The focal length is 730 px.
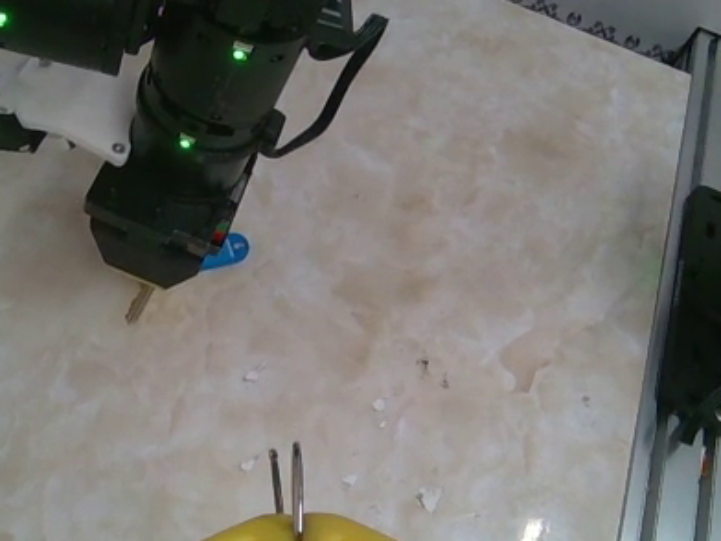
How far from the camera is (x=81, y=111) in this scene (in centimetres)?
32.1

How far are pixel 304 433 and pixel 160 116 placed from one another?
18.5 centimetres

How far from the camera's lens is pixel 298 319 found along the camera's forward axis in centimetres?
42.9

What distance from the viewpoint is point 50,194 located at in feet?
1.43

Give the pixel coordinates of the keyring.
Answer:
(297, 484)

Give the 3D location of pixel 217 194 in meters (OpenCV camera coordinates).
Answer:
(-0.067, -0.036, 0.337)

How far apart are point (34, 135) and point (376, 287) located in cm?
21.7

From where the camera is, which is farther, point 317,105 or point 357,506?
point 317,105

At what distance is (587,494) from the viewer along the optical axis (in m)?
0.41

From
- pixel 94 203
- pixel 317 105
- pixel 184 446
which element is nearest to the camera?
pixel 94 203

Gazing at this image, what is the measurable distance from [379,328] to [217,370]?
101 millimetres

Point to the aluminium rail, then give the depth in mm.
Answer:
(674, 451), 438 mm

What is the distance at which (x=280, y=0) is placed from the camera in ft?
0.76

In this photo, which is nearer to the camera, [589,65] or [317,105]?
[317,105]

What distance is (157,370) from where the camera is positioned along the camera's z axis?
38.9 centimetres

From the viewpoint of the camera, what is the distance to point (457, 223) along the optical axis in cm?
50.0

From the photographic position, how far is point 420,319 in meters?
0.45

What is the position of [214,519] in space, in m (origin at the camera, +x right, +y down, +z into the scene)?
(-0.073, 0.124, 0.352)

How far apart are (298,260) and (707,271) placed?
26.5cm

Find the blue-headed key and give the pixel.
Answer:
(232,251)
